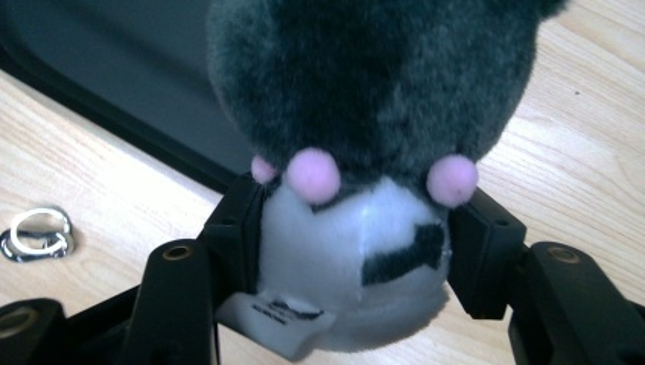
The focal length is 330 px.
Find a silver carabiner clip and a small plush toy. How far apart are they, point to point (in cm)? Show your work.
Silver carabiner clip: pixel (55, 239), depth ≈ 21.2 cm
Small plush toy: pixel (365, 172), depth ≈ 7.2 cm
Gap across the image ≈ 18.6 cm
Depth gap = 21.2 - 7.2 = 14.0 cm
Distance = √(gap across the image² + depth gap²) = √(18.6² + 14.0²) = 23.3 cm
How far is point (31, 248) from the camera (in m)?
0.22
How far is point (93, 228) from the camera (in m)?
0.22
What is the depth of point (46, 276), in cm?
21.9
